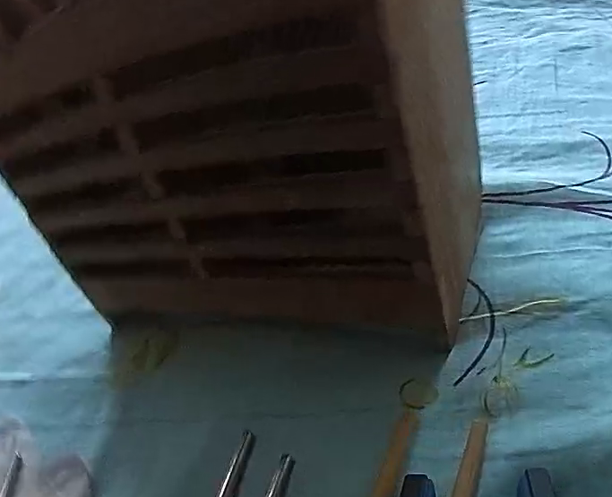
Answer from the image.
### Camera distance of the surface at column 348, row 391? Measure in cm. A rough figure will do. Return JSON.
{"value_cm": 15}

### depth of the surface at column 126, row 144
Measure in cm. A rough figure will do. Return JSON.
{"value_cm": 14}

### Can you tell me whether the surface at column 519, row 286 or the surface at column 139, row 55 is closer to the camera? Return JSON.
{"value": "surface at column 139, row 55"}

